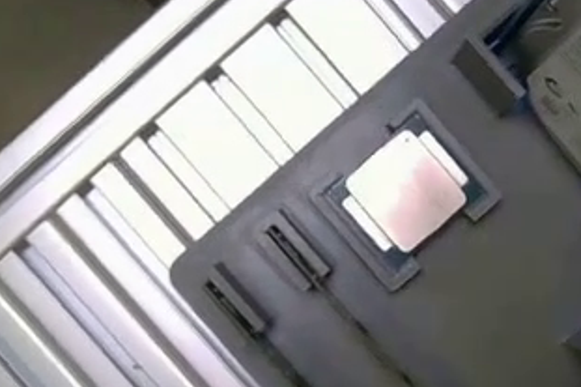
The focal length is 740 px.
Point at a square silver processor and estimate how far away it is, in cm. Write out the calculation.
Location: (406, 191)
Edges: (361, 229), (449, 153)
Size in pixels = √((449 - 361)² + (229 - 153)²) = 116 px
Real size ≈ 5.0 cm
Depth = focal length × real size / size in pixels = 740 × 5.0 / 116 = 31.9 cm
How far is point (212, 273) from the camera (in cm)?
31.0
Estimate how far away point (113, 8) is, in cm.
119.3
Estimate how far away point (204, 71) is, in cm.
33.8
